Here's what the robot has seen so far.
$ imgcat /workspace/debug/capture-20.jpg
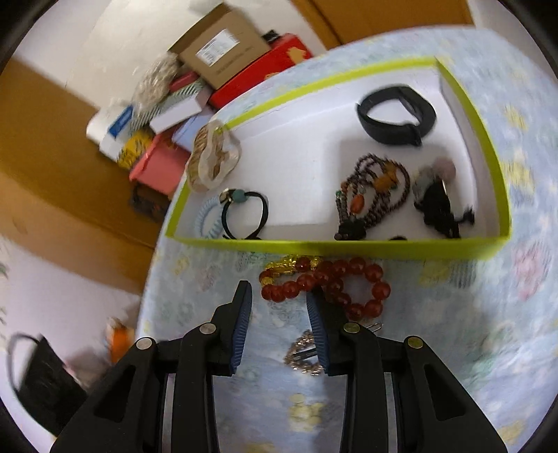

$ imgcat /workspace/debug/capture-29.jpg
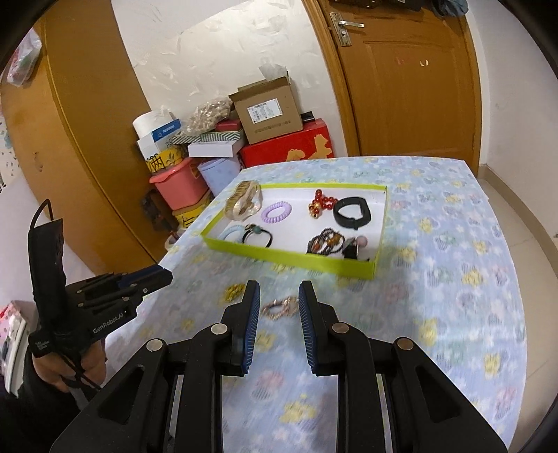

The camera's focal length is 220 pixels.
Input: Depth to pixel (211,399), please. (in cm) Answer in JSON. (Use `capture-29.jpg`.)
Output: {"estimate_cm": 4.5}
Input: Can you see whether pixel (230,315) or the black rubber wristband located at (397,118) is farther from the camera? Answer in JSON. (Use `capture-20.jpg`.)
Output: {"estimate": "black rubber wristband located at (397,118)"}
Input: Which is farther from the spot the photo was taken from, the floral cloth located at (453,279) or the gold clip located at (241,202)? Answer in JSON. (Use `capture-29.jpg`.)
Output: {"estimate": "gold clip"}
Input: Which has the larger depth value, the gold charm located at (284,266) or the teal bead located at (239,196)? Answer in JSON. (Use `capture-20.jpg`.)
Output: {"estimate": "teal bead"}
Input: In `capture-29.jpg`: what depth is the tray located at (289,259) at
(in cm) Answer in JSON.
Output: {"estimate_cm": 27.0}
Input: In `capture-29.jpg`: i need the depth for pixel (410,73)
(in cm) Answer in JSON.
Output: {"estimate_cm": 65.0}
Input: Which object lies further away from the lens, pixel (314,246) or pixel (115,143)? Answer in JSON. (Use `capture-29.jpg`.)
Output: {"estimate": "pixel (115,143)"}
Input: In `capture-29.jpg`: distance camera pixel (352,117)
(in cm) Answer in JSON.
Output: {"estimate_cm": 88.8}
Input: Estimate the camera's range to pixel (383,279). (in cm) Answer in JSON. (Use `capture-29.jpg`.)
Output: {"estimate_cm": 22.1}
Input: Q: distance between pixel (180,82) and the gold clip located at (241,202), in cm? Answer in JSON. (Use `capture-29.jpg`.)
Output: {"estimate_cm": 96.0}
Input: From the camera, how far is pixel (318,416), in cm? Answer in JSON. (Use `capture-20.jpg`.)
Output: {"estimate_cm": 9.0}
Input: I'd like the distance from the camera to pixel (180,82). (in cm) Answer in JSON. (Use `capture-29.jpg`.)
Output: {"estimate_cm": 82.0}
